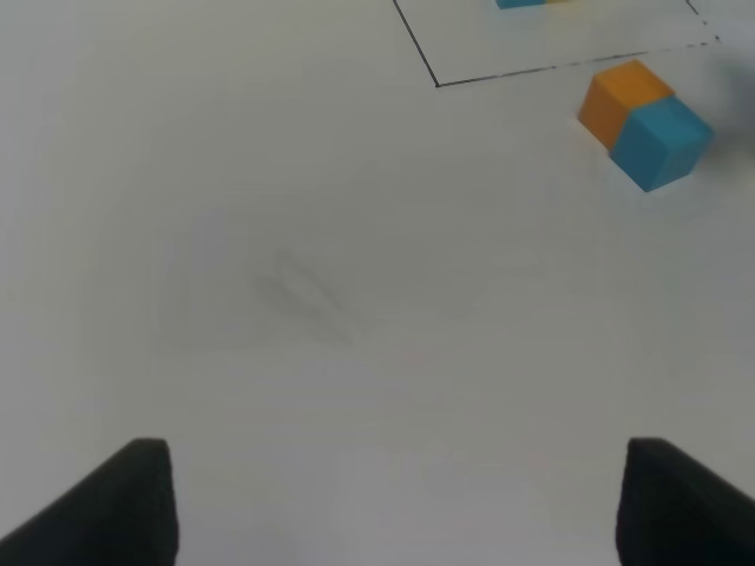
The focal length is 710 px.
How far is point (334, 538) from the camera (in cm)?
33.6
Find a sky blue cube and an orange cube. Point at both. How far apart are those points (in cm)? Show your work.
Sky blue cube: at (664, 138), depth ≈ 44.5 cm
Orange cube: at (625, 87), depth ≈ 47.5 cm
Gap in the image plane ≈ 4.2 cm
Depth gap = 47.5 - 44.5 = 3.0 cm
Straight-line distance = √(gap in the image plane² + depth gap²) = √(4.2² + 3.0²) = 5.2 cm
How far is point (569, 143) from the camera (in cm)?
49.4
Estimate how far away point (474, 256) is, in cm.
43.5
